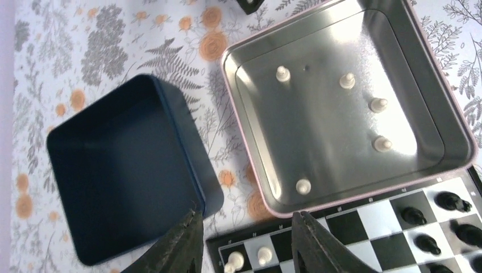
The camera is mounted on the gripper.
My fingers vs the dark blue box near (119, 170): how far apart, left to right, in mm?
left by 183
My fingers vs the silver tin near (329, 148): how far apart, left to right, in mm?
right by 93
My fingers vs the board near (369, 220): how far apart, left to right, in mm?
right by 125
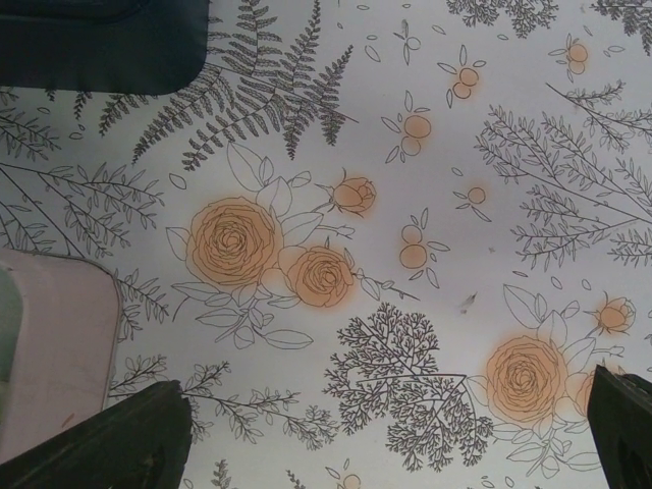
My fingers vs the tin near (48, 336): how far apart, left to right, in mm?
left by 109
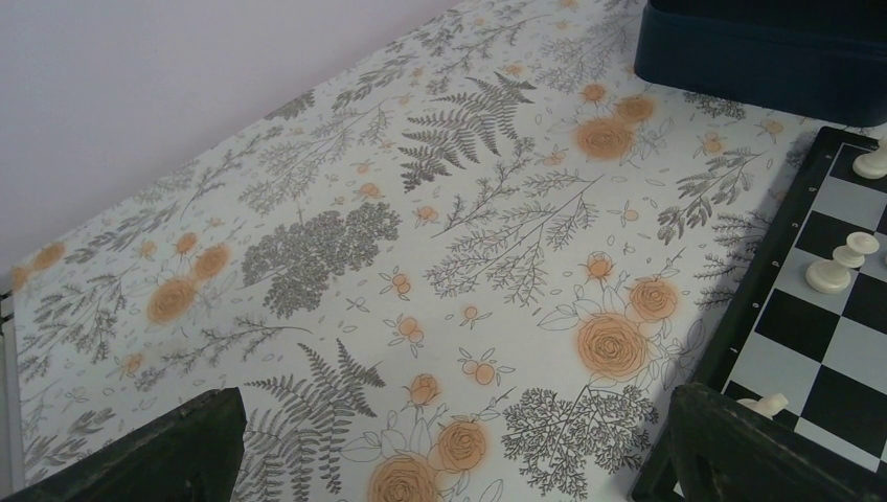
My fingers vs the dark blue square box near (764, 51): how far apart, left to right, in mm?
right by 218
